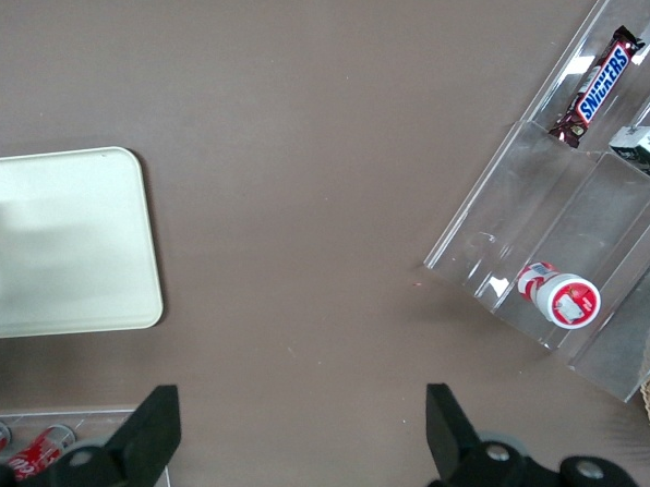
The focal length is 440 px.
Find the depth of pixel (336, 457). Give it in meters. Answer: 0.656 m
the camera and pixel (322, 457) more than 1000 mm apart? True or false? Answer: False
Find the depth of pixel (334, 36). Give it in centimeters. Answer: 55.2 cm
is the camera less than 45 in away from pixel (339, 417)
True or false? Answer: True
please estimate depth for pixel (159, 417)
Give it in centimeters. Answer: 12.6 cm
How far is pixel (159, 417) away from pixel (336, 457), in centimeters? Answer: 60.0 cm
